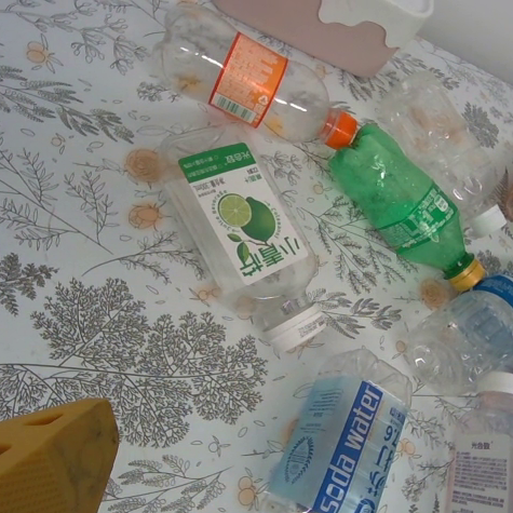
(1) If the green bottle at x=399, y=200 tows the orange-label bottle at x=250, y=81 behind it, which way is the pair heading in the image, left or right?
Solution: right
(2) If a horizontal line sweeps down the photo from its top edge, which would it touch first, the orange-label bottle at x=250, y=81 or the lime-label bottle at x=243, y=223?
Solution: the orange-label bottle
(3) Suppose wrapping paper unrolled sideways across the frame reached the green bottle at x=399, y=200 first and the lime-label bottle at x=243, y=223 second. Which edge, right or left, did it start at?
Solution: right
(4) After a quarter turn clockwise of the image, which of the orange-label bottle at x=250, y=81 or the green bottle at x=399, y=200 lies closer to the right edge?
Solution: the orange-label bottle
